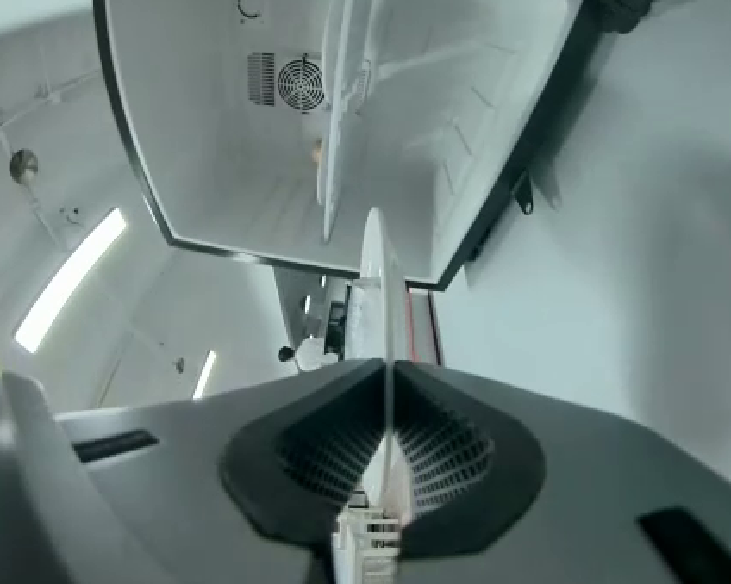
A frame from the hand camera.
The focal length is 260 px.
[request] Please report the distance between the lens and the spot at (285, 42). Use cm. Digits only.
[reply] 27.6
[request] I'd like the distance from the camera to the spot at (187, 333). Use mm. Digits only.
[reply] 3678
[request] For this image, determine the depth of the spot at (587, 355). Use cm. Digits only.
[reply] 16.8
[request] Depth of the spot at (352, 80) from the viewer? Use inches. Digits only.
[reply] 9.5
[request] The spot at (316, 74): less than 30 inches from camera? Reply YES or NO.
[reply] YES
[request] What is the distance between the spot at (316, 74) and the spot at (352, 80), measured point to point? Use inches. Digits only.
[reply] 5.0
